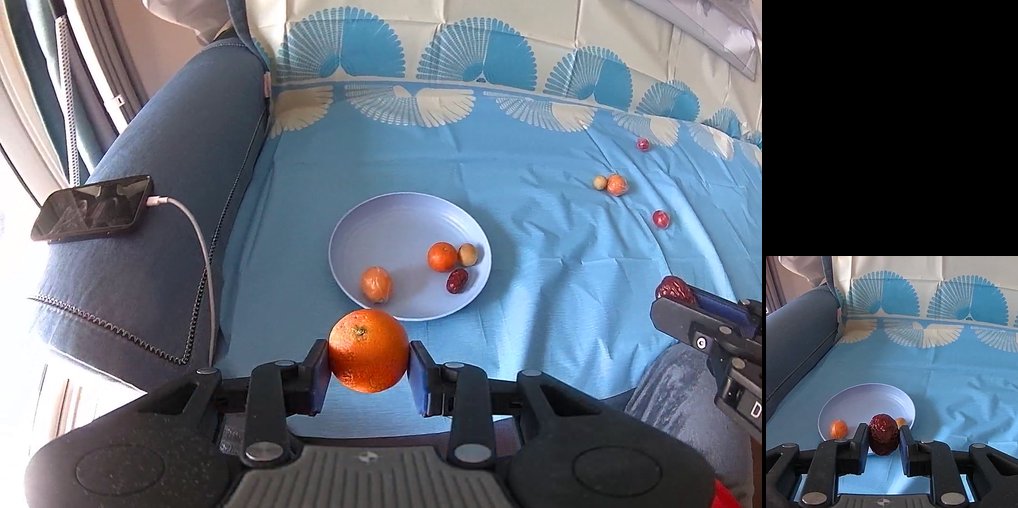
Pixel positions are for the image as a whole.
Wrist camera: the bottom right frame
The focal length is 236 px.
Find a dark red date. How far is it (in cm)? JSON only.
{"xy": [882, 437], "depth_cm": 12.7}
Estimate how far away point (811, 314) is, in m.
0.702
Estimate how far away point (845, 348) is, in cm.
74.1
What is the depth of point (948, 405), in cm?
48.6
